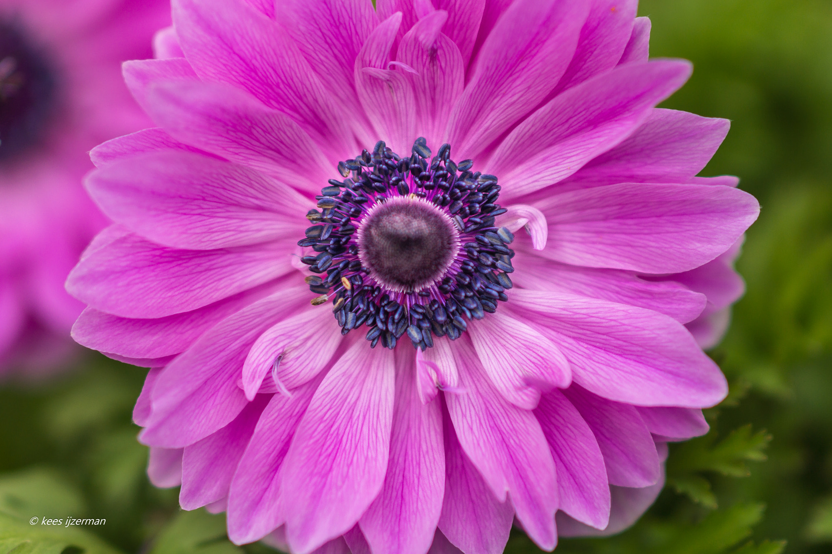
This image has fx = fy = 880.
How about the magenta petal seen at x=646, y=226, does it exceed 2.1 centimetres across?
no
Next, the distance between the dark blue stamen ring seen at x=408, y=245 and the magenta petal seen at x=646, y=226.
3 centimetres
